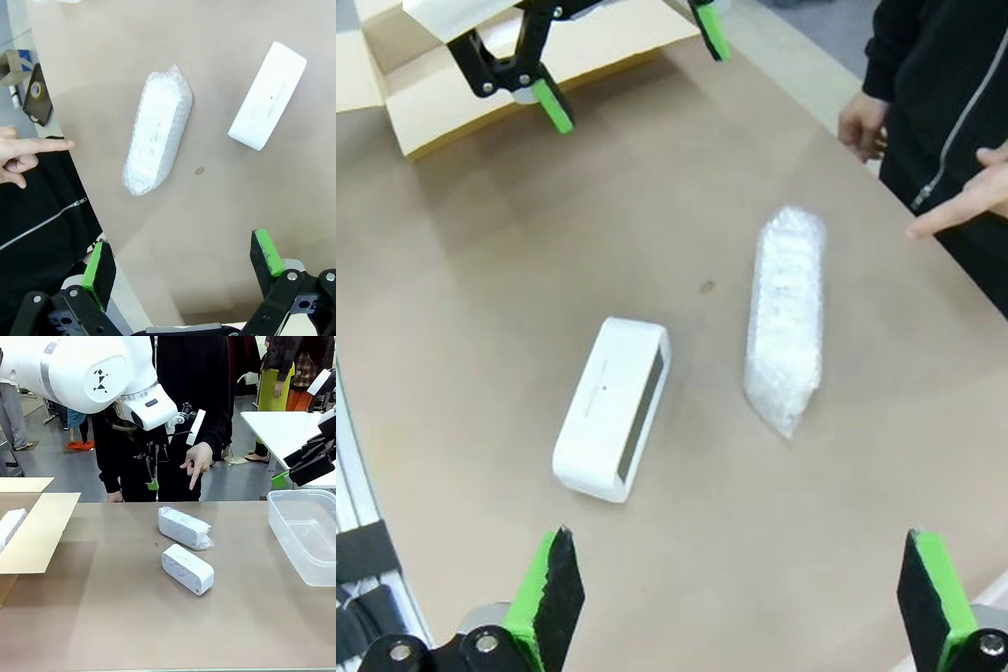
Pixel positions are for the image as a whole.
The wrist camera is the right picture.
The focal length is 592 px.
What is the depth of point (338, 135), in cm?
66.9
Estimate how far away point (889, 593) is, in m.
0.43
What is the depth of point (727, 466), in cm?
47.7
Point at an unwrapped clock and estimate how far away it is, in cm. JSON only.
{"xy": [611, 405], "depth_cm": 42.1}
